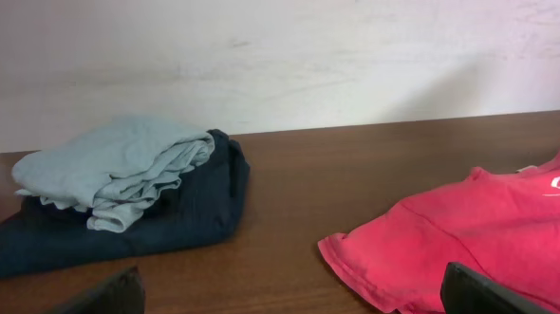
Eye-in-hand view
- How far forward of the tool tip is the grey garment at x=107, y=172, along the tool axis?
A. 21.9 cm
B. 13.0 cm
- A. 21.9 cm
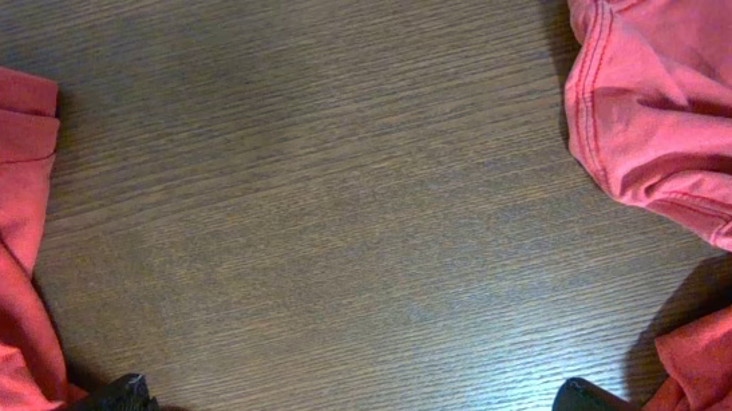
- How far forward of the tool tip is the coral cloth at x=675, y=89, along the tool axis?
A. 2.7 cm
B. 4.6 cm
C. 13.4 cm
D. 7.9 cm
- C. 13.4 cm
